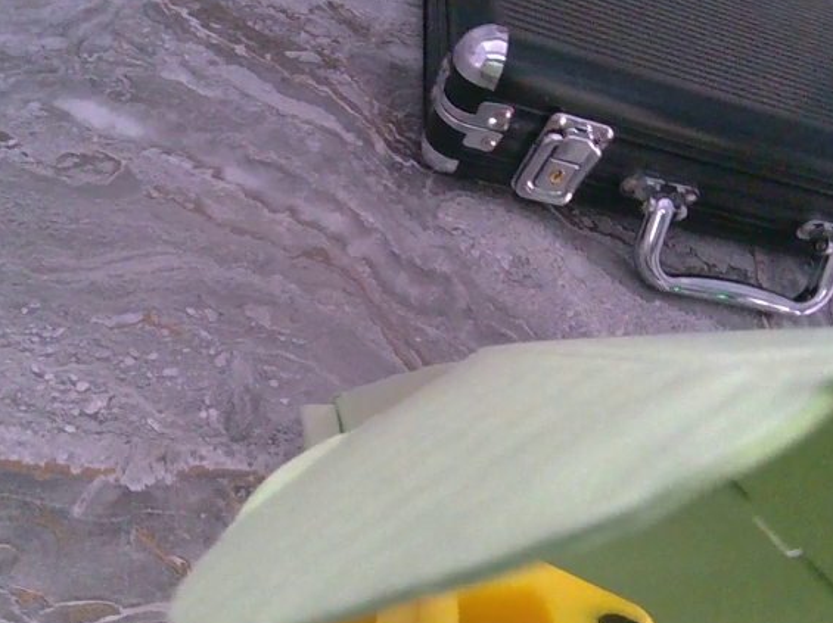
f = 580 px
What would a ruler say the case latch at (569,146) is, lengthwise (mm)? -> 38 millimetres
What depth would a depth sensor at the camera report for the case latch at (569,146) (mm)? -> 220 millimetres
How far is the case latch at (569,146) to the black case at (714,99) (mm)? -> 62 millimetres
